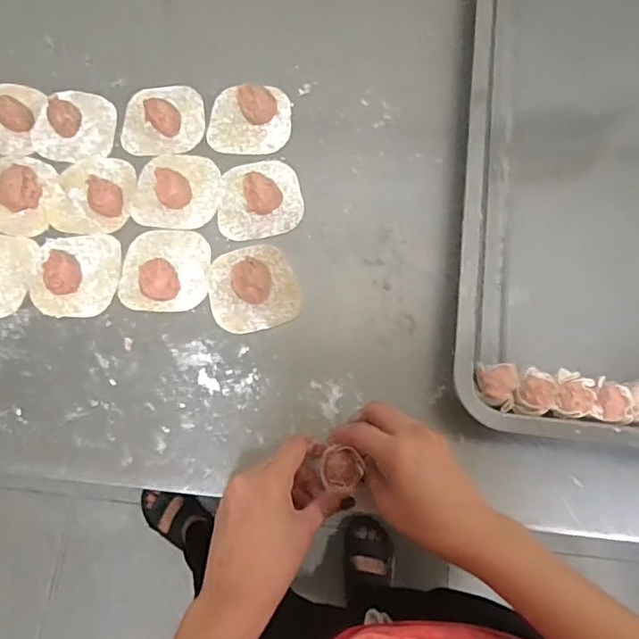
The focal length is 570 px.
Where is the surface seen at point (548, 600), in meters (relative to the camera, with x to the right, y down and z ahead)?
(0.136, 0.166, 0.338)

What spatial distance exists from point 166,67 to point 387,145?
241 mm

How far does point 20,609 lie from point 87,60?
103.7 centimetres

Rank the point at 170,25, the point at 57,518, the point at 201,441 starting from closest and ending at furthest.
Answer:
the point at 201,441 → the point at 170,25 → the point at 57,518

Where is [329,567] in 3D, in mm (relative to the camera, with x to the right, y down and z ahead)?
(20, 495, 1138)

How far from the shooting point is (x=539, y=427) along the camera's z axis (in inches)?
16.72

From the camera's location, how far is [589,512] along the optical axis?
17.87 inches

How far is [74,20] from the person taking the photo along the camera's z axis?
0.588 metres

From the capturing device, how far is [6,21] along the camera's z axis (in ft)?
1.925

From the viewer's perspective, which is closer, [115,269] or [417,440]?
[417,440]

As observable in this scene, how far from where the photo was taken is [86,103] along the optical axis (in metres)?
0.564

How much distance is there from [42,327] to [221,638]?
303 millimetres

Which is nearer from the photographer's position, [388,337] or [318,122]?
[388,337]

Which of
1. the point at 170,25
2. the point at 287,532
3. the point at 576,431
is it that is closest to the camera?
the point at 287,532

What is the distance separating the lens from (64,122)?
0.534 m

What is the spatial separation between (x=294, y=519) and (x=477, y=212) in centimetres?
28.1

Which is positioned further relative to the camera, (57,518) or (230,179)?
(57,518)

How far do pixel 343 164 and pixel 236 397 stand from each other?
0.790ft

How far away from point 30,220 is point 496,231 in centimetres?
42.7

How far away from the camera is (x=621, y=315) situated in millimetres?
518

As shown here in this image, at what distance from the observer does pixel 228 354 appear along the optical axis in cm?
49.0

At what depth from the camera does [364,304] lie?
19.69 inches

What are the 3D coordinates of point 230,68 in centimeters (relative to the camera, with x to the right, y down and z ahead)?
(-9.0, -25.5, 57.9)
